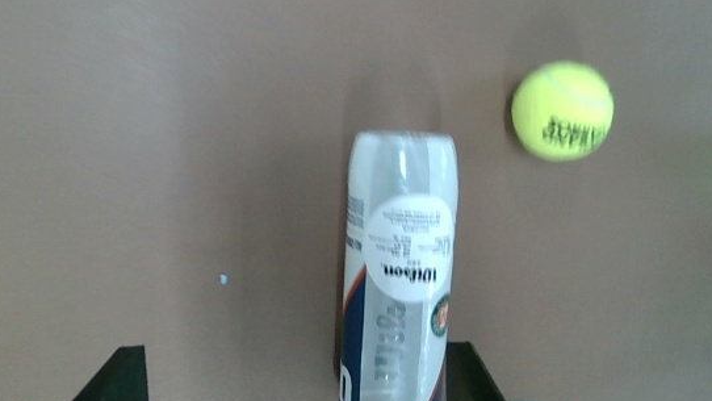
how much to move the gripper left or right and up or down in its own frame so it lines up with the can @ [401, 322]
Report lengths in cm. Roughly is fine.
It's 6 cm right and 6 cm down in the gripper's frame.
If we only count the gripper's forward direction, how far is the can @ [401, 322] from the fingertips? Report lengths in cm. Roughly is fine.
16 cm along the approach axis.
